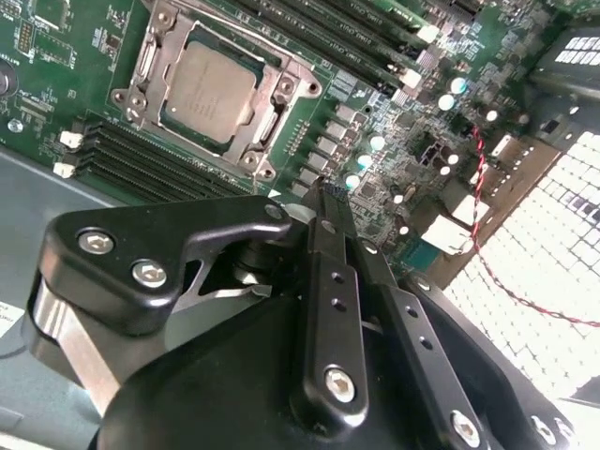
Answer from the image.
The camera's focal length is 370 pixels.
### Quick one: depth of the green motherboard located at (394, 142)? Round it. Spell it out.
twenty-one centimetres

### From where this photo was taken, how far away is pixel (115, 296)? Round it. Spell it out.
seven centimetres

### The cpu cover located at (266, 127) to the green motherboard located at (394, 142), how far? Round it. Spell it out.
seven centimetres

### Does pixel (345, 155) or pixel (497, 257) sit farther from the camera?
pixel (345, 155)

